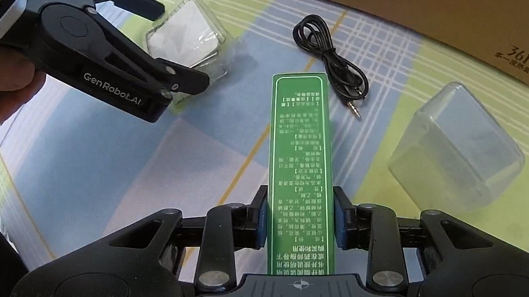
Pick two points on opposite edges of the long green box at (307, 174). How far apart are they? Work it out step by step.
True size ≈ 2.6 cm
Edge pixels: (269, 174), (331, 174)
Apparent size = 331 - 269 = 62 px
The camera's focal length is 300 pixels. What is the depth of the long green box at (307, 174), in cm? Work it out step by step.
Depth = focal length * true size / apparent size = 300 * 2.6 / 62 = 12.6 cm
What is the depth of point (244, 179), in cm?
19.8
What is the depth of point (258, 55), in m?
0.243
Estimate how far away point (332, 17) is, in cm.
25.7
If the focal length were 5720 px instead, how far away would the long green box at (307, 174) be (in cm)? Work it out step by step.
Depth = focal length * true size / apparent size = 5720 * 2.6 / 62 = 239.9 cm
